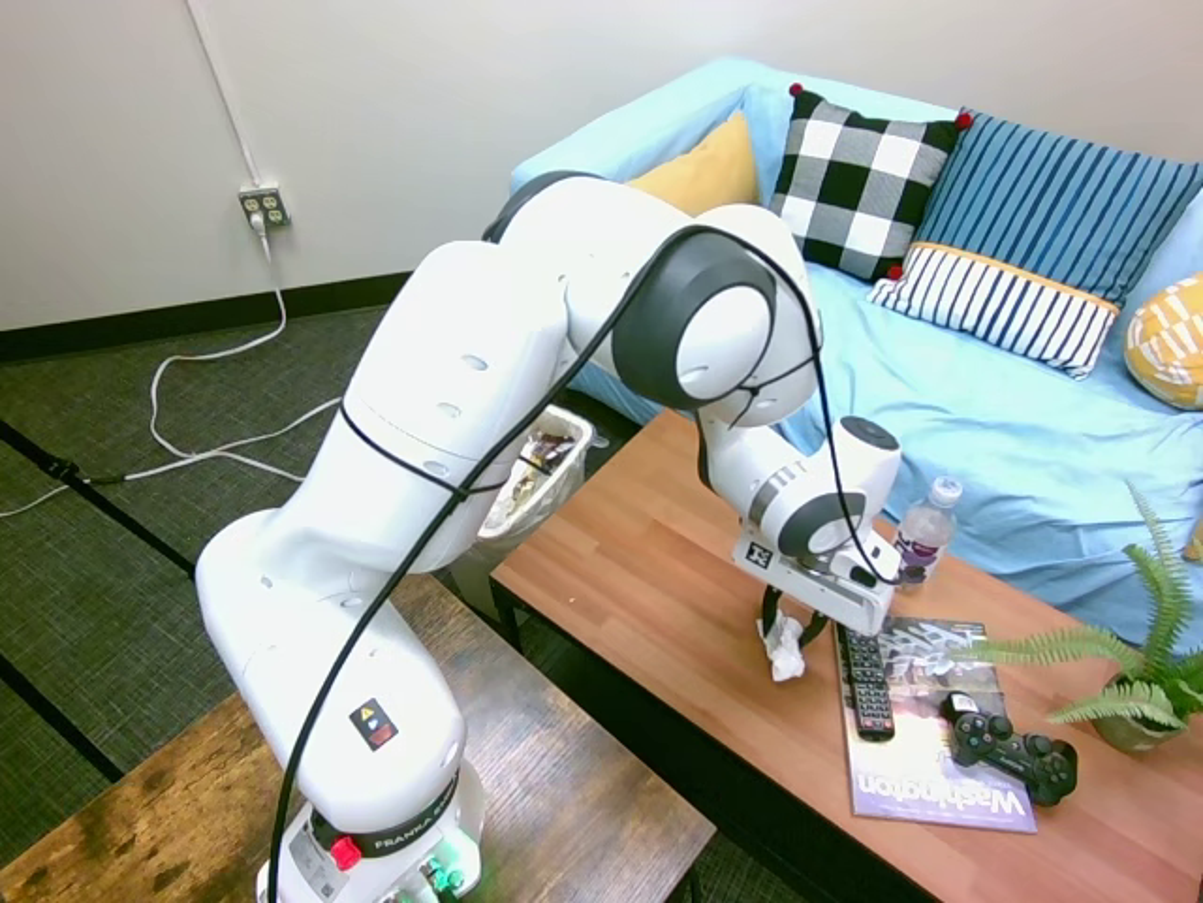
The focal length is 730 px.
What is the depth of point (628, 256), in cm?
40.6
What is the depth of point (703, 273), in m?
0.39
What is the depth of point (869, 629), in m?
0.86
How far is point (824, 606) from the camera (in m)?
0.89
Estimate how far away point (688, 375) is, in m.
0.41
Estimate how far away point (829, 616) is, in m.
0.90
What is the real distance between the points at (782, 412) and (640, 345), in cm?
22.2
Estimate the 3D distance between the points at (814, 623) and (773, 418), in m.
0.43
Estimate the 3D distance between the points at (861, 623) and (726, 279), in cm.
61.0
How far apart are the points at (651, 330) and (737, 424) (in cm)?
23.5
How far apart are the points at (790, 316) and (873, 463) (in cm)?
30.0
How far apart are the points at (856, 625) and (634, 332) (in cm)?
61.7
